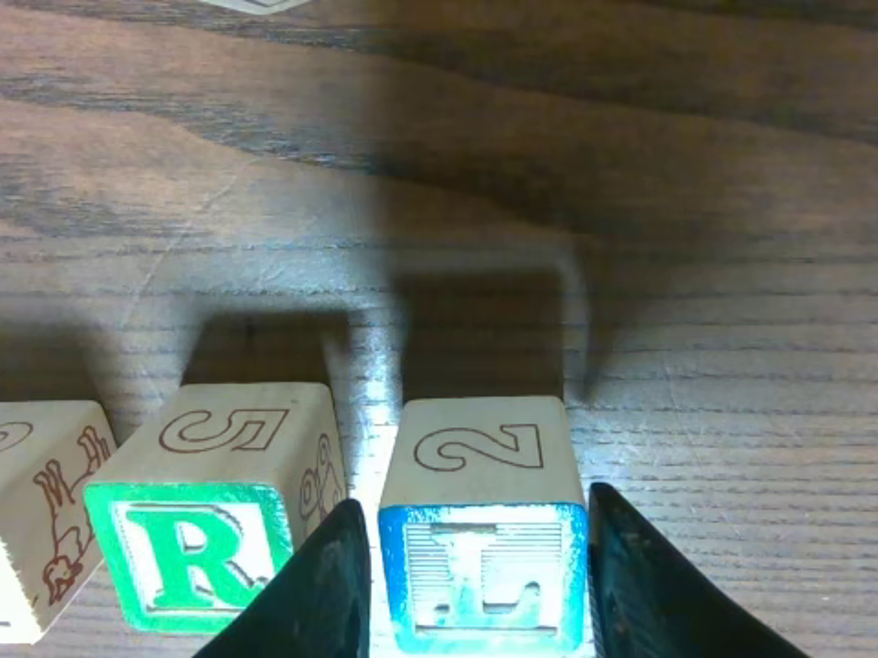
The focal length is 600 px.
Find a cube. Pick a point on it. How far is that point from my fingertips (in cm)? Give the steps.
Where the fingertips would meet: at (459, 544), depth ≈ 9.5 cm
Cube: at (480, 518), depth ≈ 8.4 cm
Ahead = object depth − fingertip depth = 8.4 − 9.5 = -1.1 cm
Right of the fingertips ≈ 0.3 cm
Down from the fingertips ≈ -0.8 cm
Total distance = √(ahead² + right² + down²) = √((-1.1)² + 0.3² + (-0.8)²) = 1.4 cm
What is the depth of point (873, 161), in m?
0.092
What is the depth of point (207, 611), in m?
0.093
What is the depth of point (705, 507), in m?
0.118
